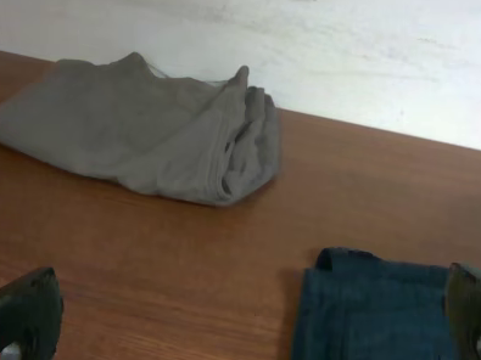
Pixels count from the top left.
Forward distance along the gripper's pointing direction, fingertips to the black garment located at 372,321? Answer: 13cm.
How far should the hand move laterally to line up with the black garment located at 372,321? Answer: Right 8cm.
Operator here: in the gripper camera, should I jog up or down to aim at the black garment located at 372,321? Answer: Down.
